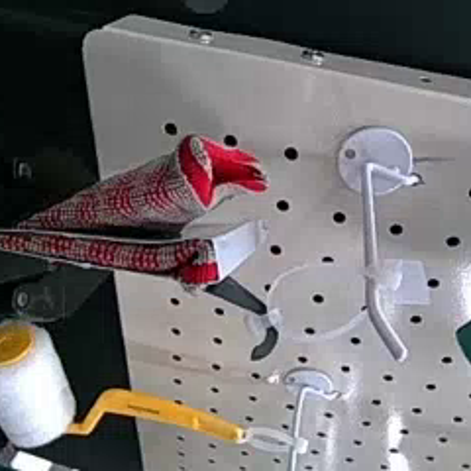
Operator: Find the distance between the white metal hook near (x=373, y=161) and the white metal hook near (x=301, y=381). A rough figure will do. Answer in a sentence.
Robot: That's roughly 17 cm.
